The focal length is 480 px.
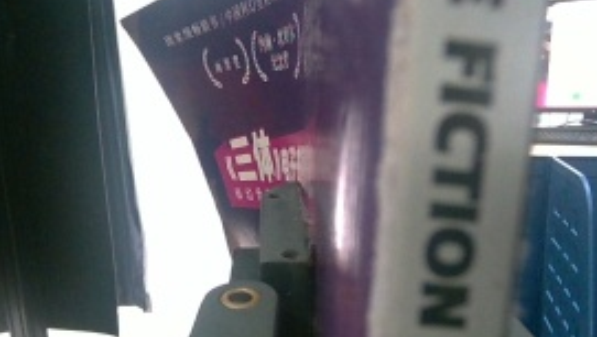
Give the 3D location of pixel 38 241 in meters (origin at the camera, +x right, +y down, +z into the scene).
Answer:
(-0.810, 0.227, 1.448)

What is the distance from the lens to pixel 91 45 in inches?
53.17

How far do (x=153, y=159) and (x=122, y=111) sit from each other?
0.22 metres

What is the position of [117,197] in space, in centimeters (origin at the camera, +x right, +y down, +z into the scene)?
(-70.8, 11.3, 184.8)

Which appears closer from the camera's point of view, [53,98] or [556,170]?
[556,170]

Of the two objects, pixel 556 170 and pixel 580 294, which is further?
pixel 556 170

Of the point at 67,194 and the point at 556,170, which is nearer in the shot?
the point at 556,170

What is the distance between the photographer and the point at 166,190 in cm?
191.6

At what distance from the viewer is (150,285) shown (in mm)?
1994

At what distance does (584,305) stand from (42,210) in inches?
59.21

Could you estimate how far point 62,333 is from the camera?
1633 millimetres

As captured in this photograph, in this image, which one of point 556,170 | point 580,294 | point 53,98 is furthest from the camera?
point 53,98

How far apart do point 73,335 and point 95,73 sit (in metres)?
0.95

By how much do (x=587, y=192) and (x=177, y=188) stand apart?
1780mm

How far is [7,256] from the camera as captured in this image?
1401 mm

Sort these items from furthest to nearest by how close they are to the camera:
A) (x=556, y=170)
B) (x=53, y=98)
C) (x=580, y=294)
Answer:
(x=53, y=98)
(x=556, y=170)
(x=580, y=294)

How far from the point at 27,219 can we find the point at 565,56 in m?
1.90

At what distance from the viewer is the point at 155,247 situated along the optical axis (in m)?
1.96

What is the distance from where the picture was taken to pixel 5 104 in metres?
1.35

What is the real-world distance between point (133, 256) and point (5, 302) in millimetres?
563

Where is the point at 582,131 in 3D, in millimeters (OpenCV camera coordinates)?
(1027, -134, 1771)

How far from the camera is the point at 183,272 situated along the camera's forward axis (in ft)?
6.46

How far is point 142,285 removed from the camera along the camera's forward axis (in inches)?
78.32
